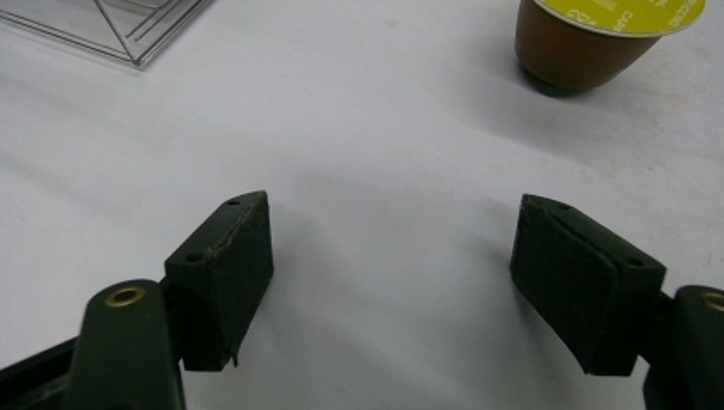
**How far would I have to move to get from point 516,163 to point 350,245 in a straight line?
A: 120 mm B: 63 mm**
B

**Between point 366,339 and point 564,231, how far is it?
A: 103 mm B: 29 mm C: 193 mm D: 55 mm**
D

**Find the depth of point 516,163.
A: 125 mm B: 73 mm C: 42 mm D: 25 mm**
A

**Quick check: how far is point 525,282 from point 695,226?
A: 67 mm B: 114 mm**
A

